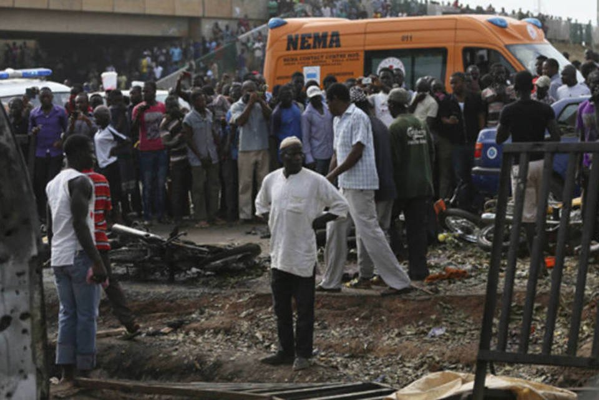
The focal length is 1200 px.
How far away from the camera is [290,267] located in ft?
28.8

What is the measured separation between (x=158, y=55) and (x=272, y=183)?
32.7 m

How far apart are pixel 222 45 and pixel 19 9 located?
7.72 meters

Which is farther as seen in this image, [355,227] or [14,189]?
[355,227]

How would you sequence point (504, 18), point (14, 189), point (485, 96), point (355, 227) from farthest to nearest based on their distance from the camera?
point (504, 18), point (485, 96), point (355, 227), point (14, 189)

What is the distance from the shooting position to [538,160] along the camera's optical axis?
34.9 ft

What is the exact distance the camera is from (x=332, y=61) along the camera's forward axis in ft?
67.4

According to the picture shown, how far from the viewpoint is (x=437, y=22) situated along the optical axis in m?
19.2

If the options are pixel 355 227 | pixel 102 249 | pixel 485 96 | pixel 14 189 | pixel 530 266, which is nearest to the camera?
pixel 14 189

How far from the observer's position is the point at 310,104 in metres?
15.1

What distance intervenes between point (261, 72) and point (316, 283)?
24002 millimetres

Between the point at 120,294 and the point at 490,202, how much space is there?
15.7 feet

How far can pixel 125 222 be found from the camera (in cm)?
1650

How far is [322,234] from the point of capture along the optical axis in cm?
1270

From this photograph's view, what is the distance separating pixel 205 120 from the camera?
15820mm

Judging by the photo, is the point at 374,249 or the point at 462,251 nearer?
the point at 374,249

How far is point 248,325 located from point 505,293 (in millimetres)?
4736

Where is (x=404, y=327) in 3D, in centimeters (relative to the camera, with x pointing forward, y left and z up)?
(1015, -89, -107)

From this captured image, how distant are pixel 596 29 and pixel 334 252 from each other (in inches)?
1616

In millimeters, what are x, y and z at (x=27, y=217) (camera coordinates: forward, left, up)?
(4621, 1045, -66)

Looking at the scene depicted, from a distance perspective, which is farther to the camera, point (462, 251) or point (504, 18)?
point (504, 18)

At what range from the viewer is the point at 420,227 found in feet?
37.2

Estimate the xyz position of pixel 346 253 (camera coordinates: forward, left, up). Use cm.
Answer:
(1107, -43, -49)
